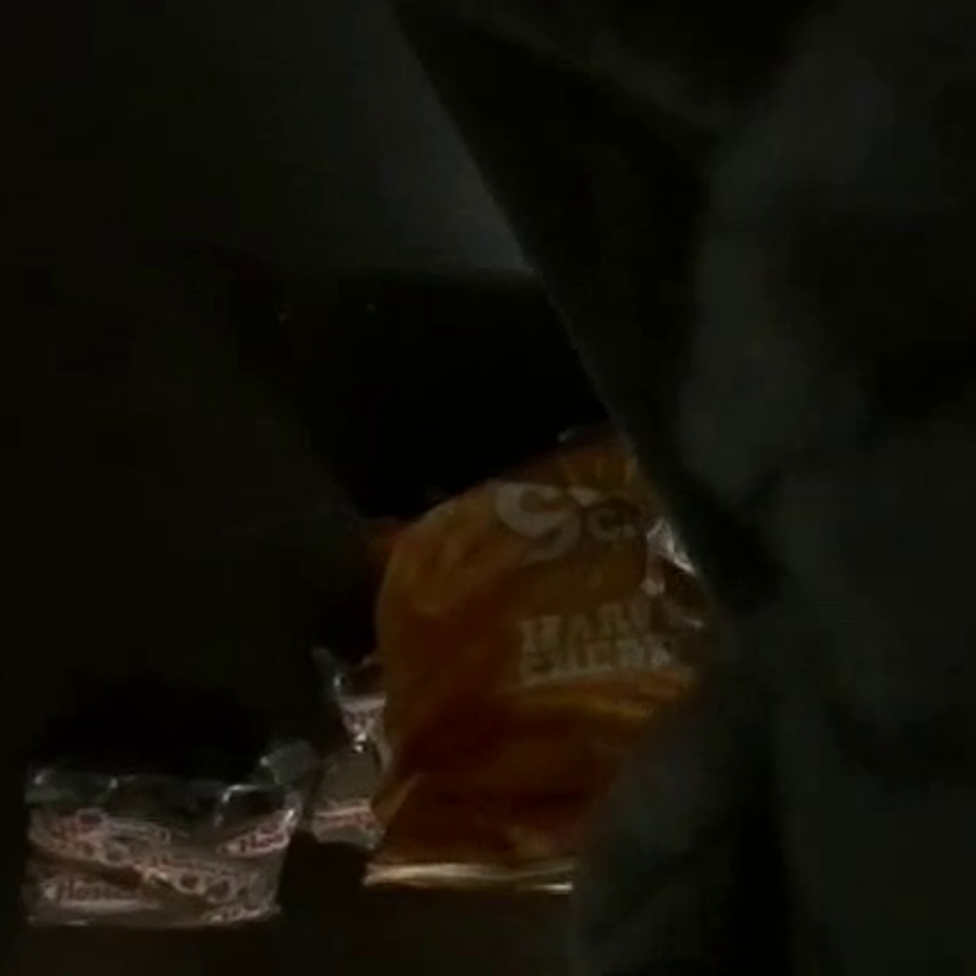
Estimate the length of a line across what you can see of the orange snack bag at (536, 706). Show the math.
Real size ≈ 11.7 cm
Endpoints: (529, 888), (546, 457)
Size in the image = √((546 - 529)² + (888 - 457)²) = 431 px
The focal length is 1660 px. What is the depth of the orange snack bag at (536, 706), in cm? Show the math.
Depth = focal length · real size / size in the image = 1660 · 11.7 / 431 = 45.1 cm
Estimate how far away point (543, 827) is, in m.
0.405
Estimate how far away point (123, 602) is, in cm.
46.8
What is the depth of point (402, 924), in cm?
61.6
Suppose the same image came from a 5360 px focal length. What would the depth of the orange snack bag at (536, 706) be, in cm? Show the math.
Depth = focal length · real size / size in the image = 5360 · 11.7 / 431 = 145.5 cm
